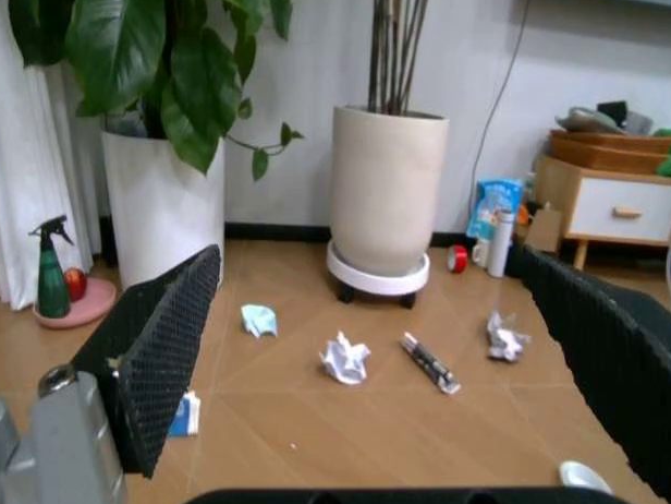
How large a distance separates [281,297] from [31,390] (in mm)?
701

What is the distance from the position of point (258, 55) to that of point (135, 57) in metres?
0.73

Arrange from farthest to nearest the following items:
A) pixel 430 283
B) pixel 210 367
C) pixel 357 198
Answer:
pixel 430 283, pixel 357 198, pixel 210 367

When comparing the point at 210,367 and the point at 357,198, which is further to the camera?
the point at 357,198

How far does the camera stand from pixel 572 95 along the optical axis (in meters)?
1.68

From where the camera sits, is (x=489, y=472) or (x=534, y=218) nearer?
(x=489, y=472)

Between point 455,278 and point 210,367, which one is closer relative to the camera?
point 210,367

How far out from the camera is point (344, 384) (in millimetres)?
940

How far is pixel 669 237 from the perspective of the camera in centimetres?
154.0

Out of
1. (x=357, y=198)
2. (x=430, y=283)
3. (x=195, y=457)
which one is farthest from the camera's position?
(x=430, y=283)

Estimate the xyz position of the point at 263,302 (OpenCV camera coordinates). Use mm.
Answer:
(-254, 133, 1225)

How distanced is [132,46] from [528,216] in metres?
1.58

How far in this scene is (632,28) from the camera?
1644mm

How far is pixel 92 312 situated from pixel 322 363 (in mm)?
717

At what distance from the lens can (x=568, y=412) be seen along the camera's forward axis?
929 mm

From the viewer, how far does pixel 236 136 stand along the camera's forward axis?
1536 mm

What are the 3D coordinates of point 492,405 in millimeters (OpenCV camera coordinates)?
(417, 304, 927)

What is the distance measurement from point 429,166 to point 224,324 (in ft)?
2.48

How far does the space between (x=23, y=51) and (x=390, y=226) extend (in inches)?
43.27

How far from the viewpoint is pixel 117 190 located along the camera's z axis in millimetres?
1057

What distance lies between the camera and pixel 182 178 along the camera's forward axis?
41.35 inches

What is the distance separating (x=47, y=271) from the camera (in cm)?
99.6

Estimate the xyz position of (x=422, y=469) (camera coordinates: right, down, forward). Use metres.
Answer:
(0.187, 0.352, 0.755)
